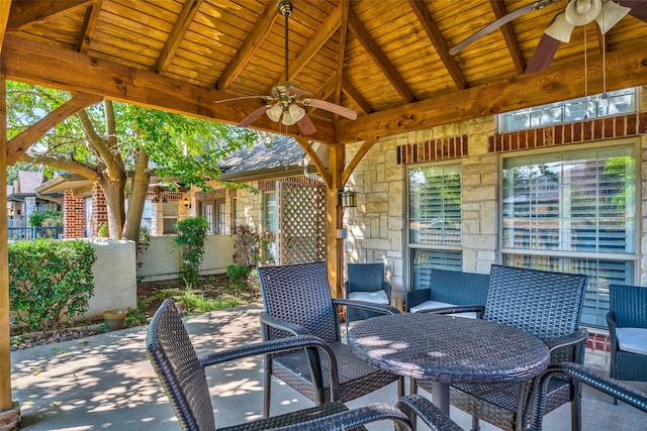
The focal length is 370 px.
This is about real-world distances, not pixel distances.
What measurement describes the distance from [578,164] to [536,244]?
2.92 feet

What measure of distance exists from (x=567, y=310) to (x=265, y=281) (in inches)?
74.6

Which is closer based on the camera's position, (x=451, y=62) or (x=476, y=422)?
(x=476, y=422)

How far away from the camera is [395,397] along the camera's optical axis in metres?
3.00

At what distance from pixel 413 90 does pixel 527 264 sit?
7.48ft

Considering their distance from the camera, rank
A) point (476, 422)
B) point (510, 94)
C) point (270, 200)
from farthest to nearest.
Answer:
point (270, 200) > point (510, 94) > point (476, 422)

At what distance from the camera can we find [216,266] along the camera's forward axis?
350 inches

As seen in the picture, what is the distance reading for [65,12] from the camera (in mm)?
2490

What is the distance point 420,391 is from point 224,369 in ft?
5.88

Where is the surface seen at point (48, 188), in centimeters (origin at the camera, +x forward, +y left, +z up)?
(979, 725, 72)

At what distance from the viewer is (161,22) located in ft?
10.3

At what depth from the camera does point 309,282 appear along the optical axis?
275 cm

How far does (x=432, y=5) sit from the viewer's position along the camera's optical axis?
3320 millimetres

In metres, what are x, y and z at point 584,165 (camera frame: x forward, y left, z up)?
(3.58, -2.52, 0.49)

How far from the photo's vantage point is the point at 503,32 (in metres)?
3.17

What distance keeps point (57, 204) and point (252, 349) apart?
1952 cm

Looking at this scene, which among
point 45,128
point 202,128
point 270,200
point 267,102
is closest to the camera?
point 45,128

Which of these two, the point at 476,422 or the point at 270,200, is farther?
the point at 270,200

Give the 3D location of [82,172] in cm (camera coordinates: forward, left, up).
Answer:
(636, 412, 74)

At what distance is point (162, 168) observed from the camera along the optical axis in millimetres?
5992

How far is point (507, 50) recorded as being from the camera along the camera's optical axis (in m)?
3.45

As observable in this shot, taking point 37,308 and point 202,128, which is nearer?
point 37,308

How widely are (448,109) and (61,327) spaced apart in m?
5.35
